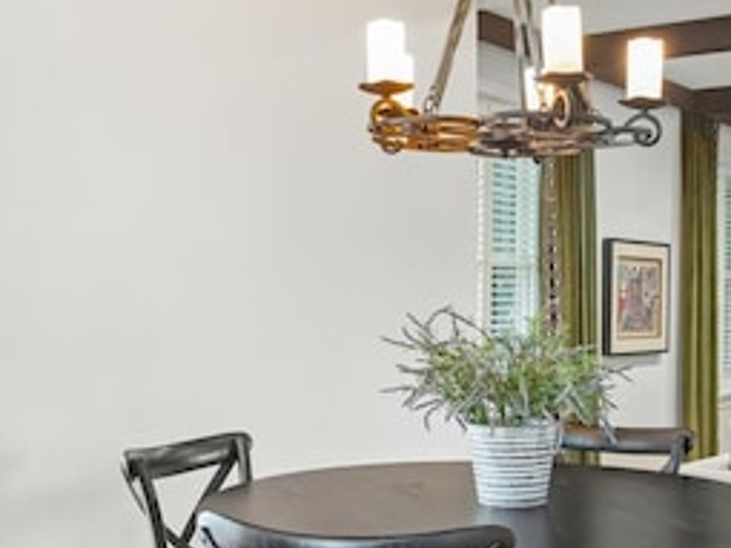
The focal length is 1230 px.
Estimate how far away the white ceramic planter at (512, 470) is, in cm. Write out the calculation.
Edges: (468, 449), (558, 449)
True size ≈ 19.9 cm
Size in the image = 558 - 468 = 90 px
Depth = focal length × true size / size in the image = 1230 × 19.9 / 90 = 272.0 cm
